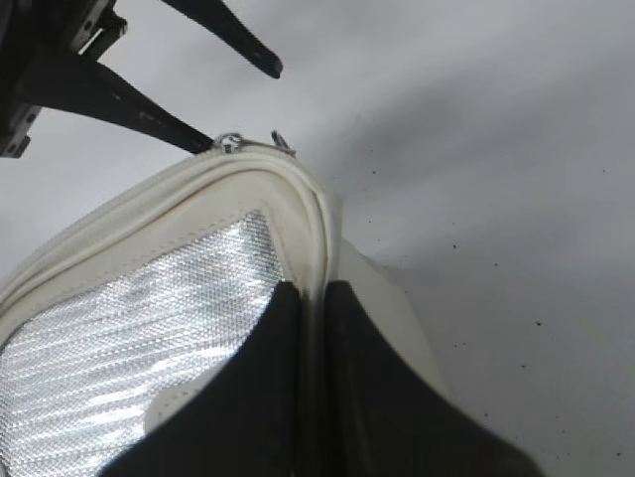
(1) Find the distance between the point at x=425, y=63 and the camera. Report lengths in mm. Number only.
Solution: 299
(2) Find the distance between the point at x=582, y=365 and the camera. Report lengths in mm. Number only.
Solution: 226
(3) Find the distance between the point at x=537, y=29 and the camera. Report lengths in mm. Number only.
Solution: 276
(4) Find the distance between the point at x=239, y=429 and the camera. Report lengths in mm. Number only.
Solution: 64
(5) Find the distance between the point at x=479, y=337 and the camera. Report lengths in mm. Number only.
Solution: 244
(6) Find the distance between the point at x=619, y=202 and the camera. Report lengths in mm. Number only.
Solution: 237
